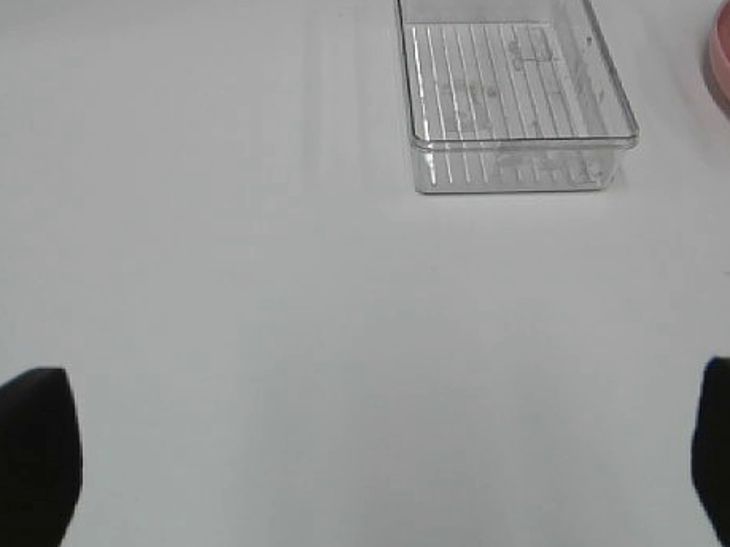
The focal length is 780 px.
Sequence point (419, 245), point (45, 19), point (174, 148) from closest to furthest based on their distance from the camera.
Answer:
point (419, 245)
point (174, 148)
point (45, 19)

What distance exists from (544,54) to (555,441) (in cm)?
30.2

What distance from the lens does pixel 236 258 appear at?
450 millimetres

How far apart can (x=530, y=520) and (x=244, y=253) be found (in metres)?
0.21

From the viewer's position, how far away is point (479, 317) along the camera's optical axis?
430 mm

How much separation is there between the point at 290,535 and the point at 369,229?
0.588ft

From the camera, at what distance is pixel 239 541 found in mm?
359

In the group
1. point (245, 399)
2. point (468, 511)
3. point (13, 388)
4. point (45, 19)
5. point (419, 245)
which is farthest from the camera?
point (45, 19)

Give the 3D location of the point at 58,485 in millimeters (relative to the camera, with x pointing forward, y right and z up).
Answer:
(116, -43, -30)

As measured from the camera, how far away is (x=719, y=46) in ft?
1.74

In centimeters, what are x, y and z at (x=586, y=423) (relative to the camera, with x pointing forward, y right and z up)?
(39.4, 10.9, -7.4)

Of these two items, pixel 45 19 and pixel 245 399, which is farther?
pixel 45 19

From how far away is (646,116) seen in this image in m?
0.53

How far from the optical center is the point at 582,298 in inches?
17.26

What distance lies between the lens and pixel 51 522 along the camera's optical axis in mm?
115

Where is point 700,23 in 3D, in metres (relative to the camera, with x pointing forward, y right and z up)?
(0.590, 0.259, 0.193)

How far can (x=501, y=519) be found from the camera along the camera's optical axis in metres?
0.37

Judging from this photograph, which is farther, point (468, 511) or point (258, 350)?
point (258, 350)

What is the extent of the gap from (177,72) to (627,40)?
1.089 feet

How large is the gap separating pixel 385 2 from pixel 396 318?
292mm

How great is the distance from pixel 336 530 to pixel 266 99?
292 millimetres

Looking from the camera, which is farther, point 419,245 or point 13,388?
point 419,245

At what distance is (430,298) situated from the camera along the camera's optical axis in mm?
437
